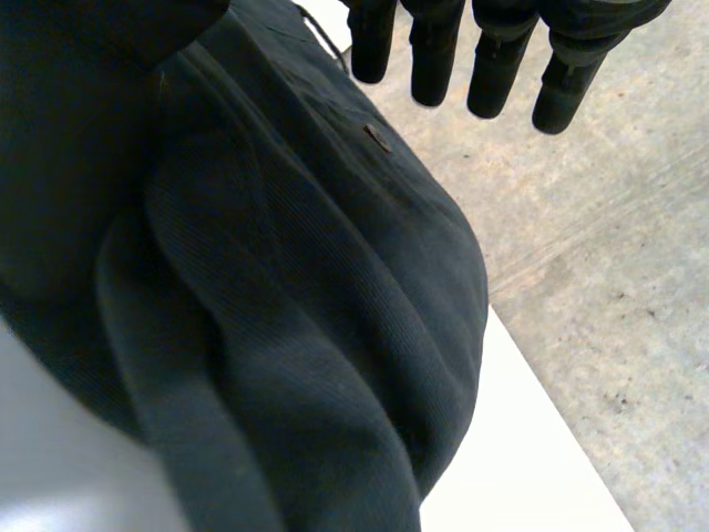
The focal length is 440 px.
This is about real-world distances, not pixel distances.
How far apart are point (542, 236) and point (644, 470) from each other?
1.057 feet

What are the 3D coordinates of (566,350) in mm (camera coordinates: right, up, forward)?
(296, -121, 595)

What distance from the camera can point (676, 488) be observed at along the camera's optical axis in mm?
510

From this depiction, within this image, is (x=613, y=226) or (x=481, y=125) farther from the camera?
(x=481, y=125)

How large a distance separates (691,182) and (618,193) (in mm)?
81

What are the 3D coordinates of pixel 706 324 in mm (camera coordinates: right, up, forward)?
(431, -75, 524)

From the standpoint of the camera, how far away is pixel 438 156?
29.50 inches

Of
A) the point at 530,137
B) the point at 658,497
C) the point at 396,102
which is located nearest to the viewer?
the point at 658,497

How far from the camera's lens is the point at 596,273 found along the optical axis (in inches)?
23.40

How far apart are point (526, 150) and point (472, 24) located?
0.265 meters

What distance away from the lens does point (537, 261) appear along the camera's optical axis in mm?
636

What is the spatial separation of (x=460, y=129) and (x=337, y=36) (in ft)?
1.050

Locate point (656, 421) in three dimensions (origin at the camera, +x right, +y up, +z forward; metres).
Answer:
(0.375, -0.196, 0.531)

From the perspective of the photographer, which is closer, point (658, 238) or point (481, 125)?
point (658, 238)

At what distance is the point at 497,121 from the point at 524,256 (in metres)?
0.229

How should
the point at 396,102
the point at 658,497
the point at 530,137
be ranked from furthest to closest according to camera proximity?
the point at 396,102 > the point at 530,137 > the point at 658,497

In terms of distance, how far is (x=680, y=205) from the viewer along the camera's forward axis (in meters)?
0.559

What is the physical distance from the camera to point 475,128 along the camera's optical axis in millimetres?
723

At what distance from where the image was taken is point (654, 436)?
1.737ft

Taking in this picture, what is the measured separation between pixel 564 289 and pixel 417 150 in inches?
13.36

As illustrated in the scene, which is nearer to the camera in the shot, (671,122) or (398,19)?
(671,122)

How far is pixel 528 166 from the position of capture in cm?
66.8

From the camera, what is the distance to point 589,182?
0.620 metres
